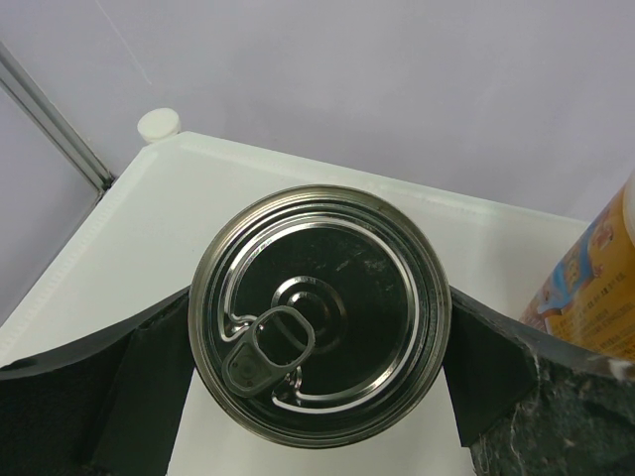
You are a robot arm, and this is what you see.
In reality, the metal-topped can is 7.6 cm wide.
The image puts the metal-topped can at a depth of 11.7 cm.
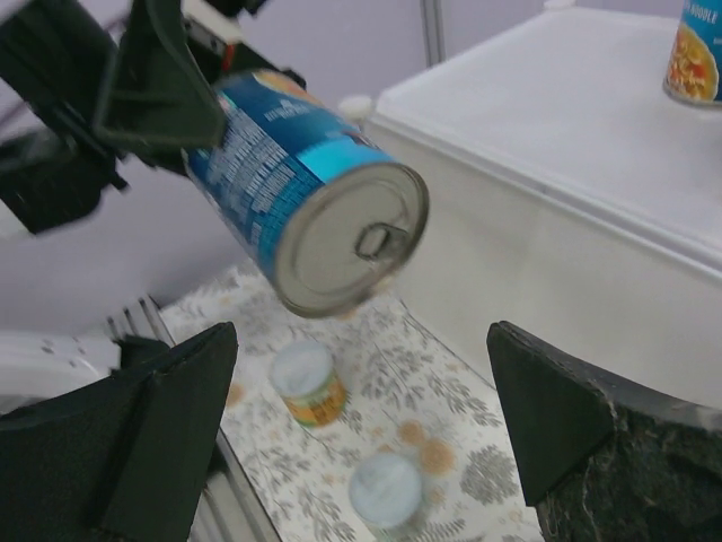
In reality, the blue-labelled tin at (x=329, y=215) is 7.3 cm wide.
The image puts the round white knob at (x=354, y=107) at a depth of 42.9 cm.
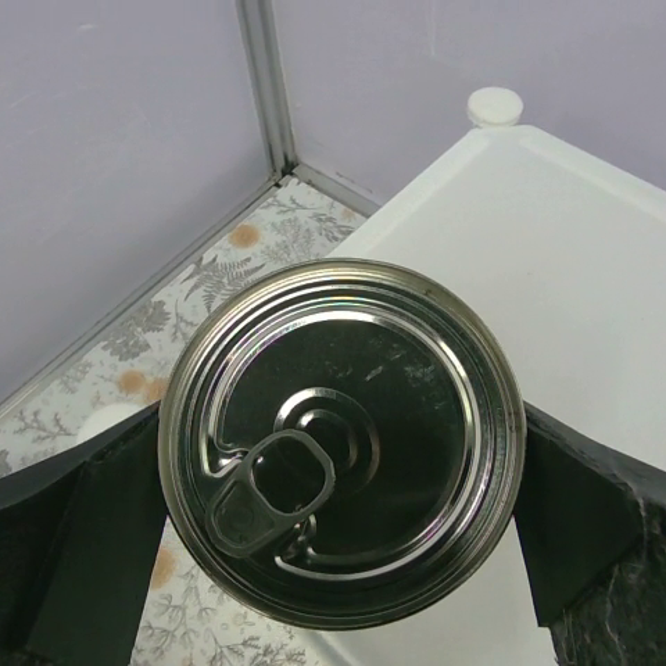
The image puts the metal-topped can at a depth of 11.7 cm.
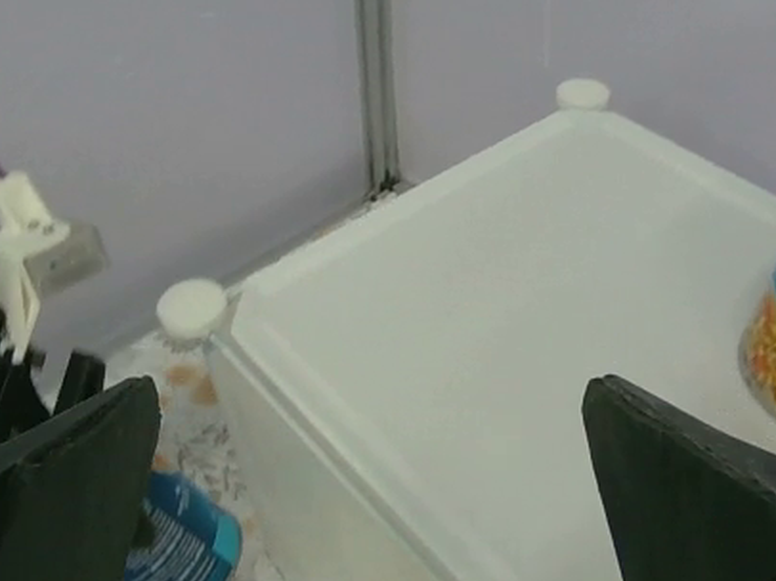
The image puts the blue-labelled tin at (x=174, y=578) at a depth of 43.4 cm.
